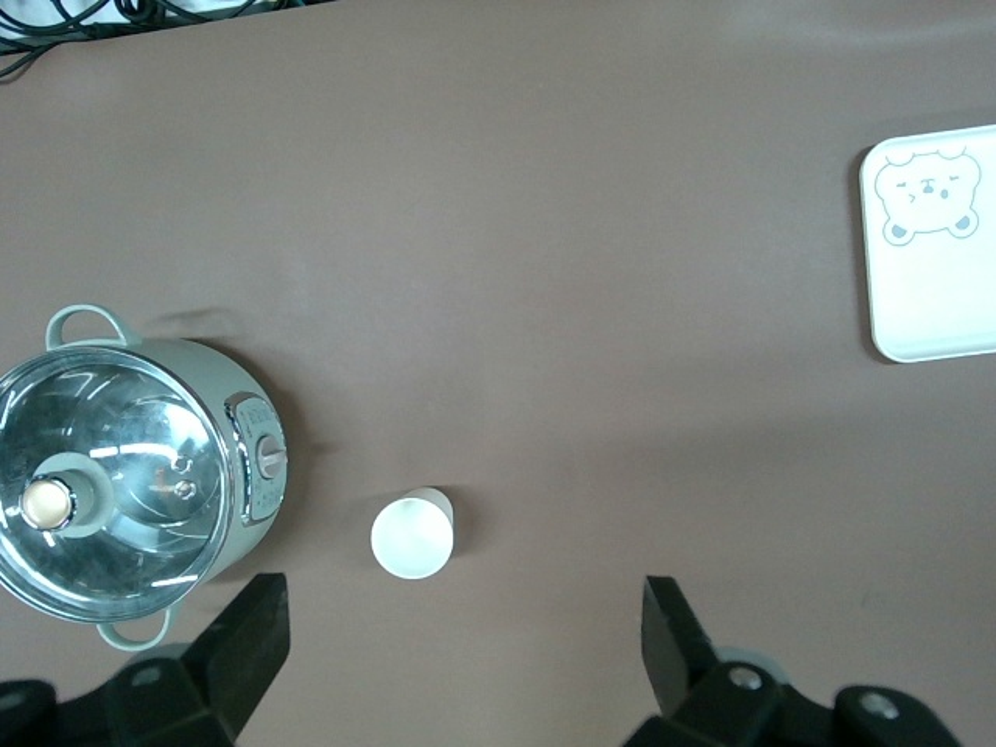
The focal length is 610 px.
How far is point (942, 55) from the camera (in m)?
0.58
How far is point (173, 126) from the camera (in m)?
0.62
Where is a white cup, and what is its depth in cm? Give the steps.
Pixel: (413, 529)
Edge pixels: (396, 502), (437, 570)
Span in pixels = √((437 - 396)² + (570 - 502)²) = 79 px
Physical span ≈ 7.4 cm
Distance = focal length × physical span / span in pixels = 610 × 7.4 / 79 = 57.1 cm
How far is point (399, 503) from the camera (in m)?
0.58
